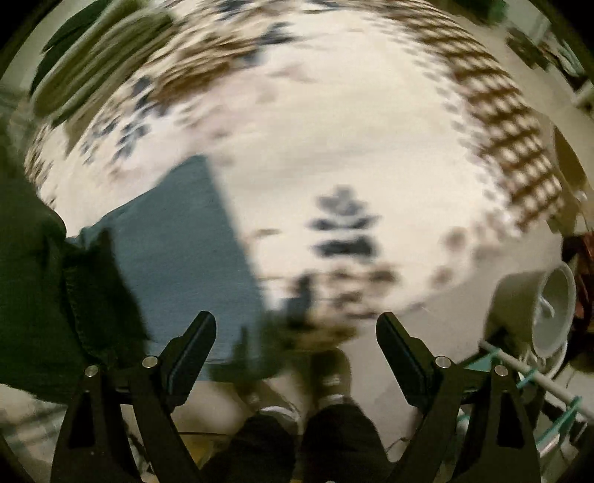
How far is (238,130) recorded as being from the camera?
8.30 inches

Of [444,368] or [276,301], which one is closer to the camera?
[444,368]

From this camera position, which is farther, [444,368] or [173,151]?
[173,151]

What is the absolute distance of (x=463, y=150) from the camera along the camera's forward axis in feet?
0.596

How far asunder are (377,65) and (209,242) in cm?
27.2

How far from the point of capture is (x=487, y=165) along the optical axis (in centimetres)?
17.8

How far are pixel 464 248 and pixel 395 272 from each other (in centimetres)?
8.1

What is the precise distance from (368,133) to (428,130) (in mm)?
68

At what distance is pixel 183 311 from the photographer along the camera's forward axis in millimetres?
218

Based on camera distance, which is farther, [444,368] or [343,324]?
[343,324]

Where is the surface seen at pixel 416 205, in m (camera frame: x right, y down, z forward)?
(0.112, -0.044, 0.194)

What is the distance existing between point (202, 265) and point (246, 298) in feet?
0.182

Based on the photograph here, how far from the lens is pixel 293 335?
0.707 feet

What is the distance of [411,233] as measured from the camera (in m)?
0.196

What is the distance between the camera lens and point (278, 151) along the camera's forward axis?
208mm

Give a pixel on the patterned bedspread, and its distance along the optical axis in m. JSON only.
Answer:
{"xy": [334, 130], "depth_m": 0.199}

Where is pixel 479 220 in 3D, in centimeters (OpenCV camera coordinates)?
(19.0, -3.3, 18.3)

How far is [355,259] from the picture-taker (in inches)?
8.01
